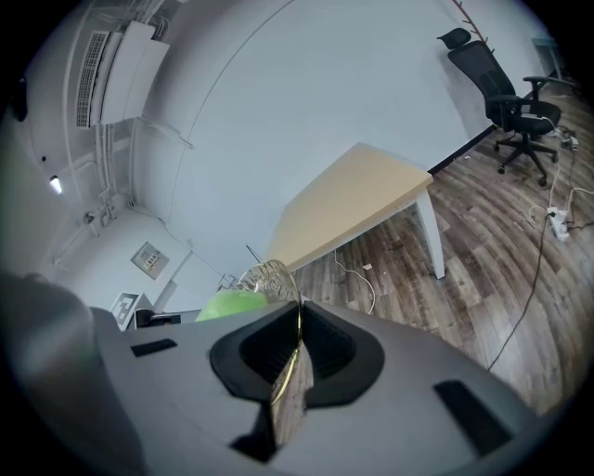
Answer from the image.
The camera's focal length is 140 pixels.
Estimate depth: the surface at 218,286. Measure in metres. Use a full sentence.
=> Seen from the camera, the surface at 218,286 lies at a depth of 2.384 m.
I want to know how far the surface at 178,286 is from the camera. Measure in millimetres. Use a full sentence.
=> The camera is separated from the surface at 178,286 by 1917 mm.
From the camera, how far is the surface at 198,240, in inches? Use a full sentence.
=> The z-distance from the camera to the surface at 198,240 is 87.4 in.
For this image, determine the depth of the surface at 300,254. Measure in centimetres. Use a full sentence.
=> The range from the camera to the surface at 300,254 is 61.5 cm.
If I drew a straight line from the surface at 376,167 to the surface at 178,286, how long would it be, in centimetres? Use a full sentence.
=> The Euclidean distance from the surface at 376,167 to the surface at 178,286 measures 304.2 cm.
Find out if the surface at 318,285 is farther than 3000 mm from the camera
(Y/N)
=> N
